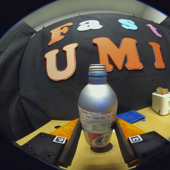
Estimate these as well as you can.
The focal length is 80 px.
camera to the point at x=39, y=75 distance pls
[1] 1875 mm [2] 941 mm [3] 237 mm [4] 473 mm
4

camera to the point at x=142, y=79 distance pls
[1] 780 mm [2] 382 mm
2

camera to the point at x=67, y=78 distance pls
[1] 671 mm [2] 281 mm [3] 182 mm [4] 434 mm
4

